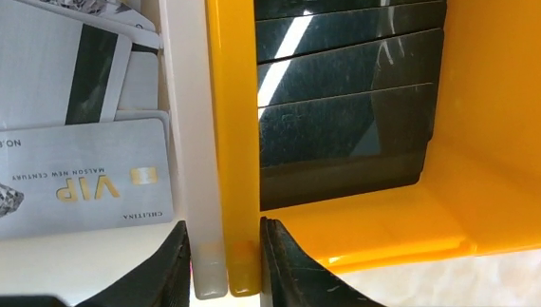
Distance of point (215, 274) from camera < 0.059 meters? no
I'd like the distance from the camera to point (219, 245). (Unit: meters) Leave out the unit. 0.12
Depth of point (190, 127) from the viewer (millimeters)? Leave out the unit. 106
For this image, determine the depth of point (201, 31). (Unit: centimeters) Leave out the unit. 10
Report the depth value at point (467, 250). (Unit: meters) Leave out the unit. 0.18
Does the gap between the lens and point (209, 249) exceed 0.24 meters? no
